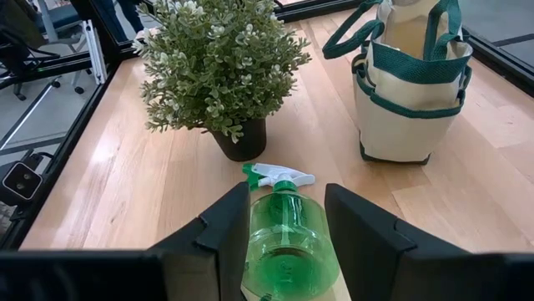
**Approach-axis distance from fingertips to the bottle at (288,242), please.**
69 mm or so.

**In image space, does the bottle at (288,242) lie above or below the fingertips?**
The bottle at (288,242) appears below the fingertips in the image.

